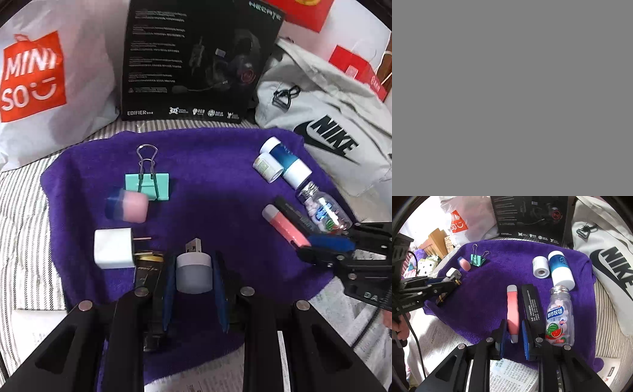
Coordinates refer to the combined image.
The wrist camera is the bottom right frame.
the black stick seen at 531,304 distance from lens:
13 centimeters
